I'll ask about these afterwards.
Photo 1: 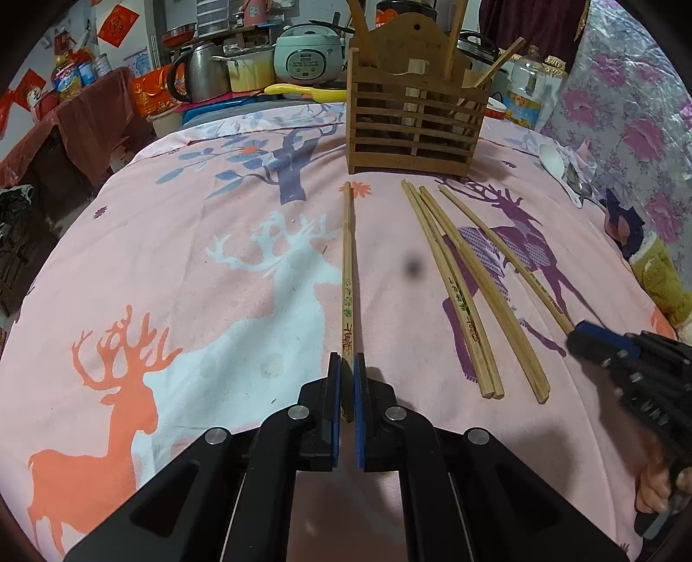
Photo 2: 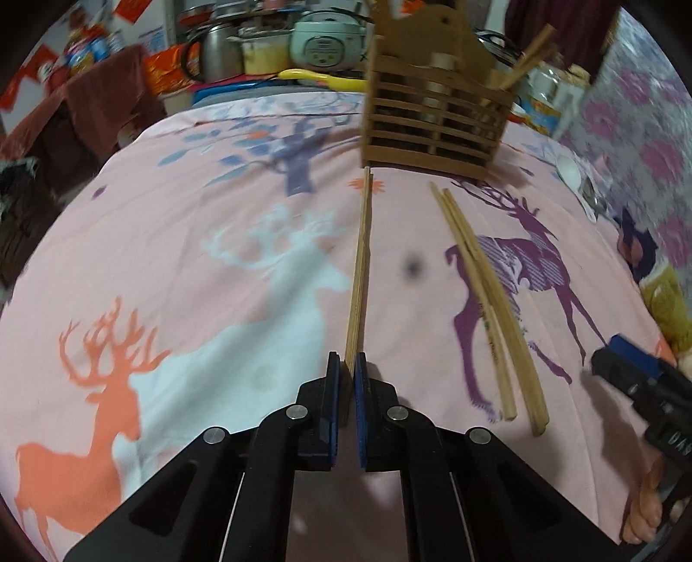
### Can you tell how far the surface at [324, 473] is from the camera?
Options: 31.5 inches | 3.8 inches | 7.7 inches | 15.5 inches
3.8 inches

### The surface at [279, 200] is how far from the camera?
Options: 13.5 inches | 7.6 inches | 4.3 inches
7.6 inches

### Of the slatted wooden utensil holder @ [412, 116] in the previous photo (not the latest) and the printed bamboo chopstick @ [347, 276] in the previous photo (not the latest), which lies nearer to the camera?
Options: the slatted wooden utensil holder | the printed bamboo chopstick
the printed bamboo chopstick

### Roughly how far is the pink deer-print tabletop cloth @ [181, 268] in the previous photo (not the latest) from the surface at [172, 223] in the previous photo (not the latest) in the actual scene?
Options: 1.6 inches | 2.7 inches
2.7 inches

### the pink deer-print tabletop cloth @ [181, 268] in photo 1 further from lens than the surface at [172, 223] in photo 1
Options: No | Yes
No

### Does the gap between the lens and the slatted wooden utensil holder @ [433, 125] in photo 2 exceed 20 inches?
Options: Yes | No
No

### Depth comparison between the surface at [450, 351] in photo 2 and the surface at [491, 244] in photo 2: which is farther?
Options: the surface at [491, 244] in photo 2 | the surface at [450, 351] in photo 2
the surface at [491, 244] in photo 2

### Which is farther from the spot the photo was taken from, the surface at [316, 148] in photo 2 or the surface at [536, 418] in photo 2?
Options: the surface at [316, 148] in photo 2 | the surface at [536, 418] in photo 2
the surface at [316, 148] in photo 2

